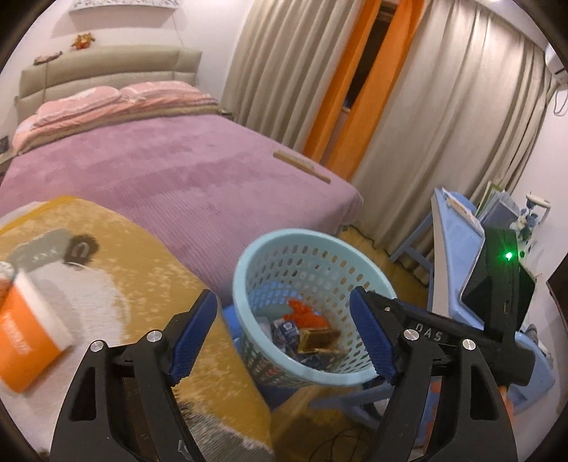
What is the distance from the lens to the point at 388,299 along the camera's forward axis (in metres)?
0.177

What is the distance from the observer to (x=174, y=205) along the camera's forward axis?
1.952 ft

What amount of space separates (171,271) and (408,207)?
1.795 m

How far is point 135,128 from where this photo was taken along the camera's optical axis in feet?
3.255

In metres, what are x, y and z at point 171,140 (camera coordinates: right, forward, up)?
(-0.594, 0.959, 0.495)

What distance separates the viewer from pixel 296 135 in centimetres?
189.7

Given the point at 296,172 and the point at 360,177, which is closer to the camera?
the point at 296,172

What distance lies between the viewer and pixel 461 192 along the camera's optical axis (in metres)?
1.226

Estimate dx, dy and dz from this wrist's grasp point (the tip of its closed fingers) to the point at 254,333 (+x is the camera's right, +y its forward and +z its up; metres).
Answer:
(-0.032, 0.086, -0.070)

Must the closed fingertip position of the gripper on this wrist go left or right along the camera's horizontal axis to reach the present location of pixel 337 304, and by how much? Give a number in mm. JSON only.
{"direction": "right", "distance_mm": 114}

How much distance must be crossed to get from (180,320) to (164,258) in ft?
0.527

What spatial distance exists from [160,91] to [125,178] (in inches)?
44.46

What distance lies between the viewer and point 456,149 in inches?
45.50

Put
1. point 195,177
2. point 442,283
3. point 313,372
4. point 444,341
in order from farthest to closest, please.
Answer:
point 195,177 > point 442,283 > point 313,372 > point 444,341

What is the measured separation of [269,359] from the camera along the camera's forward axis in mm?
201

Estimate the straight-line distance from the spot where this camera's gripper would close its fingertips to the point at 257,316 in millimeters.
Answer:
361

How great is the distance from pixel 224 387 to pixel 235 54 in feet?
9.671

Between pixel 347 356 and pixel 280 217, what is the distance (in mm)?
485

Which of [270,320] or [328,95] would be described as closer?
[270,320]

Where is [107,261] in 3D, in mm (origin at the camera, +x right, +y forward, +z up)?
(-200, 186, -29)

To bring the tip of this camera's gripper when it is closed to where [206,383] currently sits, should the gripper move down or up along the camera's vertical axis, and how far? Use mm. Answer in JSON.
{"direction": "down", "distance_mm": 90}

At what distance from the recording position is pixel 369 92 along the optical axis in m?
1.394

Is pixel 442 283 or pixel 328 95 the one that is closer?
pixel 442 283

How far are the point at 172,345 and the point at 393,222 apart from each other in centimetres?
186.8

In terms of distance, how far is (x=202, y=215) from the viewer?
1.982 feet

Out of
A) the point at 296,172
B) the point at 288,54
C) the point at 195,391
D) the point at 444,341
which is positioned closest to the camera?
the point at 444,341

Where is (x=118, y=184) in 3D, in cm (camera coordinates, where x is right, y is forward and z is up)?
(-56.8, 57.4, 17.2)
